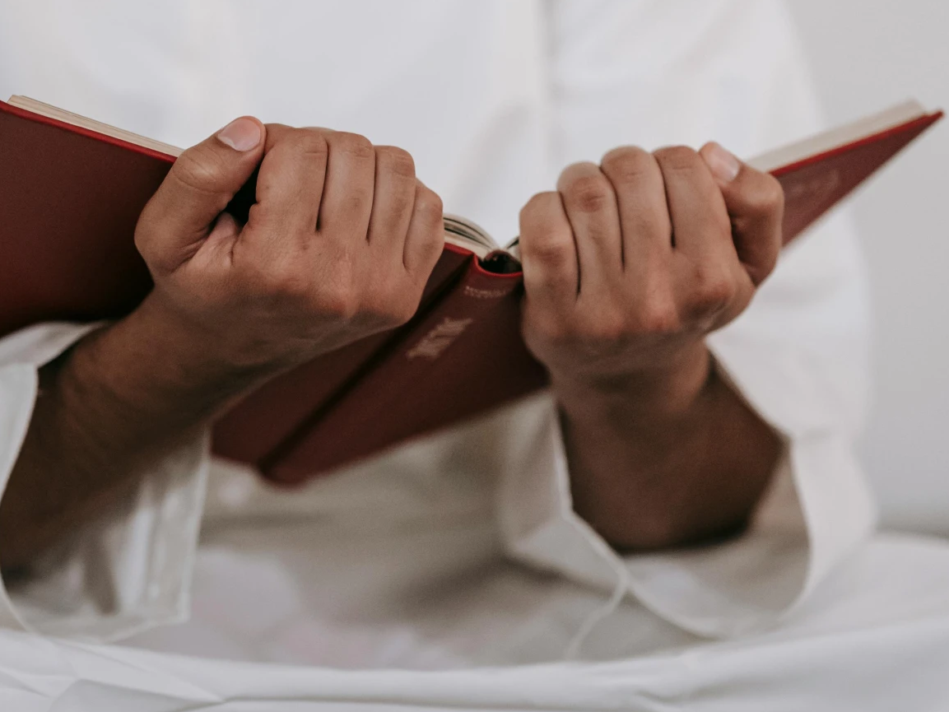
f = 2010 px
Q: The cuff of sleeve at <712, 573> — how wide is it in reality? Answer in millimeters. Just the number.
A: 141
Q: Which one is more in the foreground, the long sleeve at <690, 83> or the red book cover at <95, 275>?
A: red book cover
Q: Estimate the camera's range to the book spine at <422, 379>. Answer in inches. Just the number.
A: 28.9
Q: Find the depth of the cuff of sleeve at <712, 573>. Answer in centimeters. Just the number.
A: 79.1
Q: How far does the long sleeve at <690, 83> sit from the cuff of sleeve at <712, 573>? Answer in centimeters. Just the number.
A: 22.8
